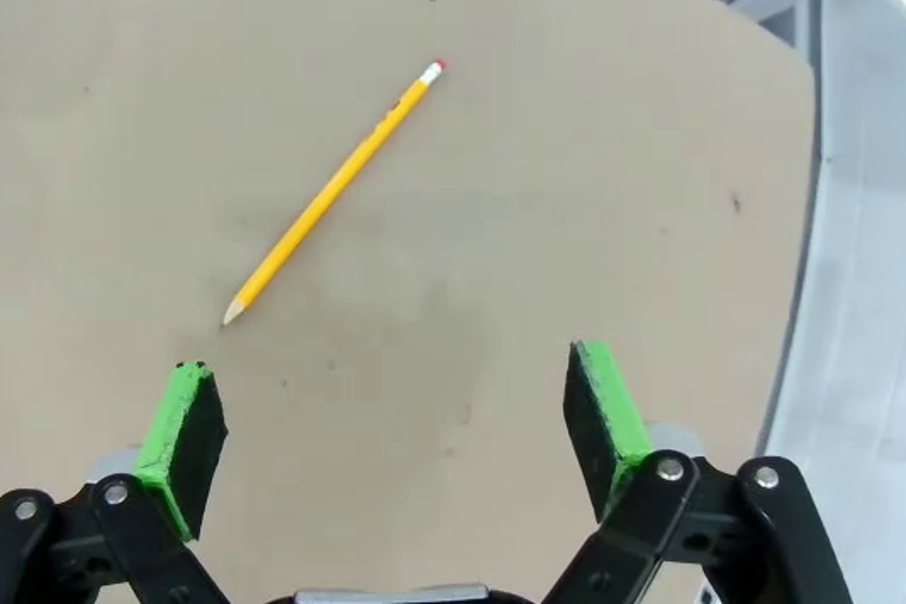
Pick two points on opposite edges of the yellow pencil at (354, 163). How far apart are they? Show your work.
Physical span ≈ 17.9 cm
Opposite edges: (222, 323), (440, 60)
Apparent span = sqrt((440 - 222)^2 + (323 - 60)^2) = 342 px
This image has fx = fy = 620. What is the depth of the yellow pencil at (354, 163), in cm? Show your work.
Distance = focal length * physical span / apparent span = 620 * 17.9 / 342 = 32.5 cm
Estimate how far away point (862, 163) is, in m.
1.240
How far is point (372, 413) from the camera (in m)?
0.308
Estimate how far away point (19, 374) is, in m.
0.275
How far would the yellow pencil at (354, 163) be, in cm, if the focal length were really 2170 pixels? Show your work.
Distance = focal length * physical span / apparent span = 2170 * 17.9 / 342 = 113.6 cm
